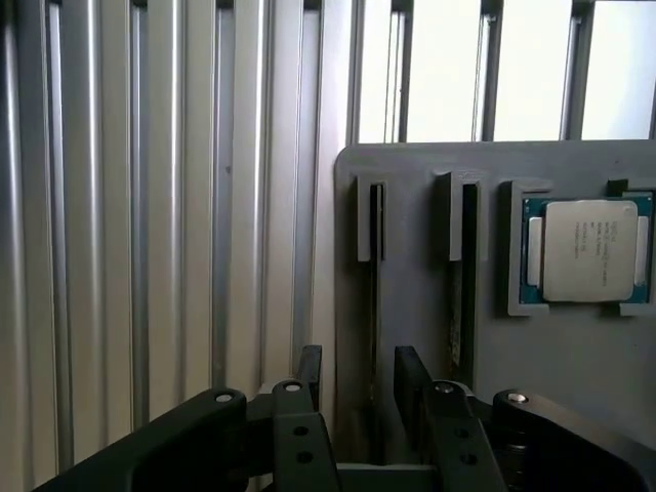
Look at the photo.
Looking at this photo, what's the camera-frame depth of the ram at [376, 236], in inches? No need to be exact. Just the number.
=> 6
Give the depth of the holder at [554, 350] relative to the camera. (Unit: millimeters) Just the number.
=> 183
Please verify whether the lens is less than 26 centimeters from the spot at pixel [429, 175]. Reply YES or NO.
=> YES
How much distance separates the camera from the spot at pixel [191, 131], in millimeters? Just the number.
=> 190
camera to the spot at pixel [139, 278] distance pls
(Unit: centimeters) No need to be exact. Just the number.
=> 20
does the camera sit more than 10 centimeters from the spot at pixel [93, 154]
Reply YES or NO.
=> YES
